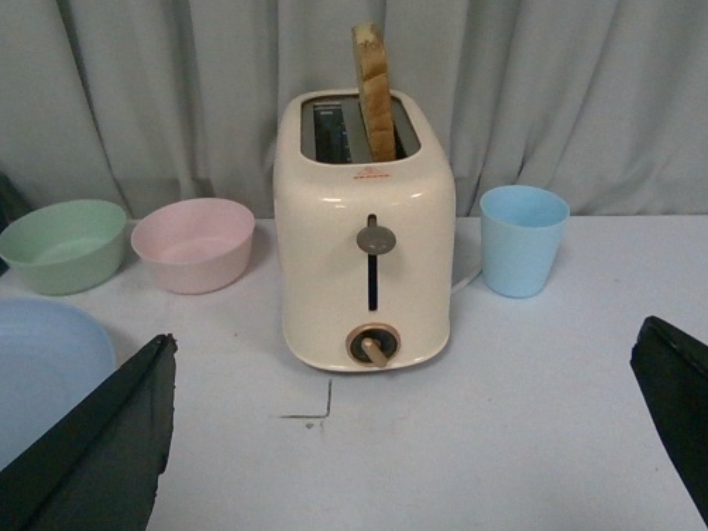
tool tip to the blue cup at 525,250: 41.1 centimetres
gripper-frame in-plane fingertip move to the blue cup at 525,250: right: 15.3 centimetres, down: 20.0 centimetres
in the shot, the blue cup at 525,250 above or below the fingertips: above
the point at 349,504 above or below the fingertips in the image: below
